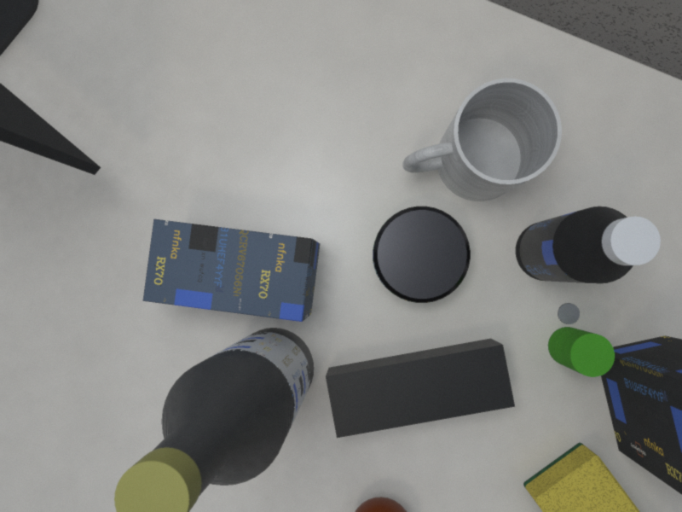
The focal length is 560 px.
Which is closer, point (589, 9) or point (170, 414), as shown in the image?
point (170, 414)

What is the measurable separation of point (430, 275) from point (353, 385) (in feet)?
0.376

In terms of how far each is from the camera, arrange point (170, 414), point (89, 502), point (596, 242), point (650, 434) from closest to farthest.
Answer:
point (170, 414) < point (596, 242) < point (650, 434) < point (89, 502)

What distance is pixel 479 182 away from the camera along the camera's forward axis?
43.3 cm

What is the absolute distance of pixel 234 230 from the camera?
0.447 meters

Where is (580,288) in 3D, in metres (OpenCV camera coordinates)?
(0.220, 0.029, 0.513)

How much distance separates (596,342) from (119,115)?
1.554ft

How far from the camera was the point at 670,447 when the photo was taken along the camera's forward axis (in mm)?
407

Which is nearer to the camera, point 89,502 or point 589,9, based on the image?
point 89,502

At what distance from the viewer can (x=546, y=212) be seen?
51.6 centimetres

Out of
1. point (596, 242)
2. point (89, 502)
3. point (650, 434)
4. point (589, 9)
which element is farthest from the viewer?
point (589, 9)

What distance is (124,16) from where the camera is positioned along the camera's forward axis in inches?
21.16

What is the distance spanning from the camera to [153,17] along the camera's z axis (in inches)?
21.11

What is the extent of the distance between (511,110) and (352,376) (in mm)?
263

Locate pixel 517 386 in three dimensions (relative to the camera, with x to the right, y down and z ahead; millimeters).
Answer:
(162, 119, 513)

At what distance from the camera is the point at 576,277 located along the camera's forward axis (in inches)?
15.82

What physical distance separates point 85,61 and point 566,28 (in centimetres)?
69.4

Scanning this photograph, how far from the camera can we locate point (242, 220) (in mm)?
527

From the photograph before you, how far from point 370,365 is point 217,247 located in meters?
0.166

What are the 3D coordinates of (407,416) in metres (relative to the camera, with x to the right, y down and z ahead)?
(0.056, 0.135, 0.472)

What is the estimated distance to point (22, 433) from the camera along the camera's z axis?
20.85 inches

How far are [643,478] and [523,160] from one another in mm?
307
